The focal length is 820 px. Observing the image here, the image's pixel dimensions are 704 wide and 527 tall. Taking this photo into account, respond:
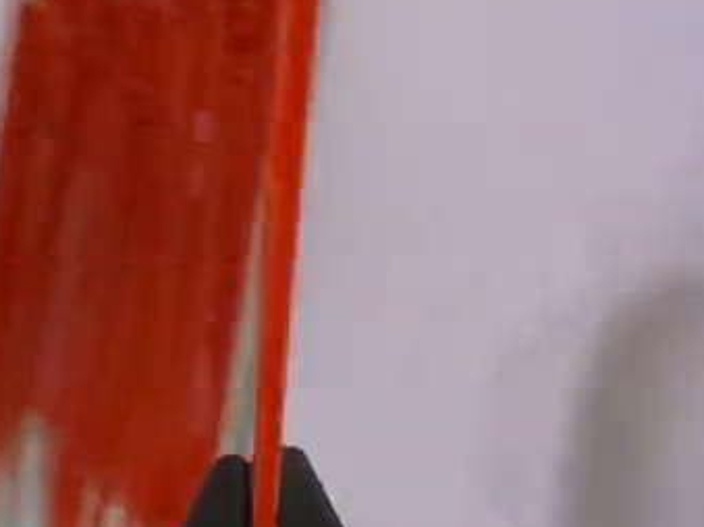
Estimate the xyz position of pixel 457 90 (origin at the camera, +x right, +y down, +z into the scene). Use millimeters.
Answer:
(43, -72, 338)

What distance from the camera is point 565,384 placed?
0.306 m

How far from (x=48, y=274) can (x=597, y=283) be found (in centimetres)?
33.0

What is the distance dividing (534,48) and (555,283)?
0.090 metres

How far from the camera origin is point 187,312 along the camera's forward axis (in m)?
0.409

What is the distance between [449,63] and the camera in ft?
1.117

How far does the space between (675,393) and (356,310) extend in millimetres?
131

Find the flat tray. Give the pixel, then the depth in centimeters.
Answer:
(125, 293), 44.0 centimeters

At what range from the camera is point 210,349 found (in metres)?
0.398

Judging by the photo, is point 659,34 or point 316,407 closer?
point 659,34

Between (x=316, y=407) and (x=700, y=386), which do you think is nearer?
(x=700, y=386)

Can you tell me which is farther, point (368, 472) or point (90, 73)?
point (90, 73)

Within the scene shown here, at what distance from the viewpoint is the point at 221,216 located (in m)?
0.399

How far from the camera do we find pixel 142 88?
17.44 inches

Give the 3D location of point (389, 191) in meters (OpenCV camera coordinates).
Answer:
(0.015, -0.031, 0.354)

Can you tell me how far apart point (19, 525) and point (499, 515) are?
1.049ft

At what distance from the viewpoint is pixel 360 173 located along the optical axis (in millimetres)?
363

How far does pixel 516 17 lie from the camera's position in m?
0.324
